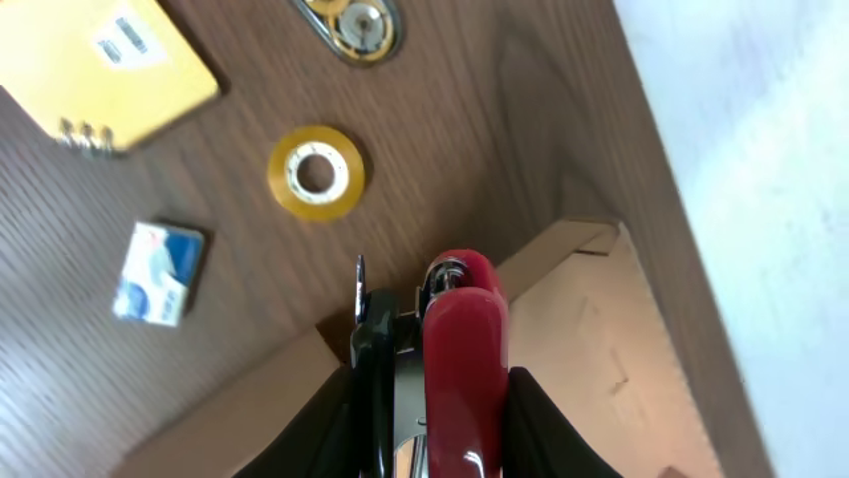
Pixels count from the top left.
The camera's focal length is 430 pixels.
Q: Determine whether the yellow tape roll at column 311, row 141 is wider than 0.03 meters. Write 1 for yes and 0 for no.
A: 1
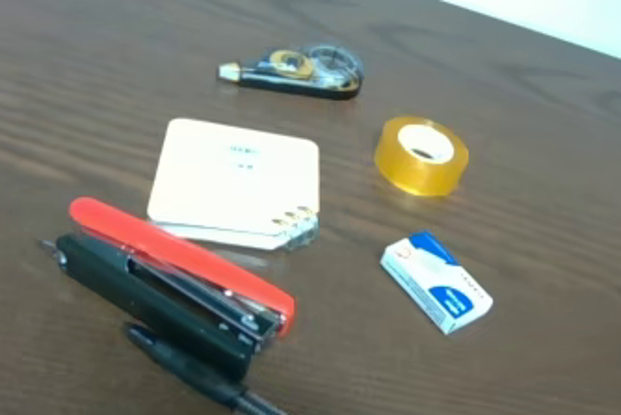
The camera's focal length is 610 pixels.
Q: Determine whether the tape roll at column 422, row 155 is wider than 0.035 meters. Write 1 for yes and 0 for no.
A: 1
